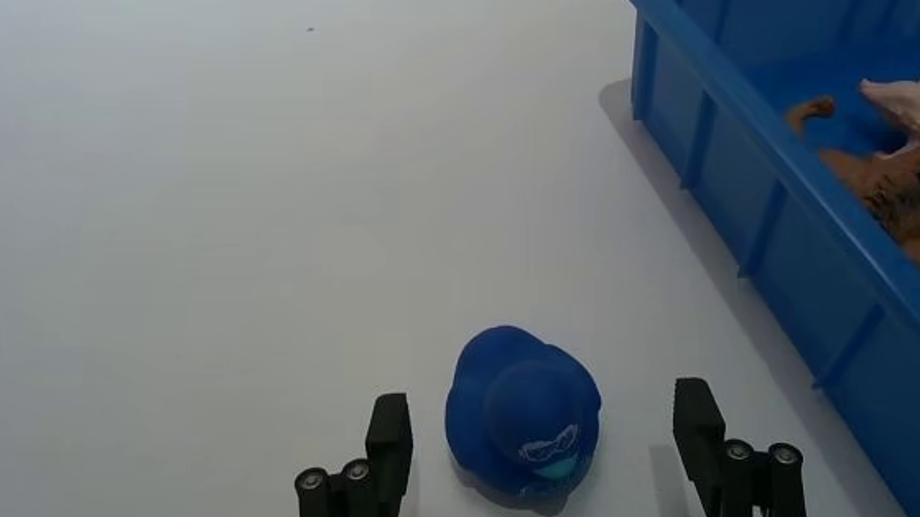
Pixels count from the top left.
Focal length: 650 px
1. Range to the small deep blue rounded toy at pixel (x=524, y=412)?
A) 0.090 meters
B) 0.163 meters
B) 0.163 meters
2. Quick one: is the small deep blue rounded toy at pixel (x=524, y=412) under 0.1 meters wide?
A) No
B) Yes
B) Yes
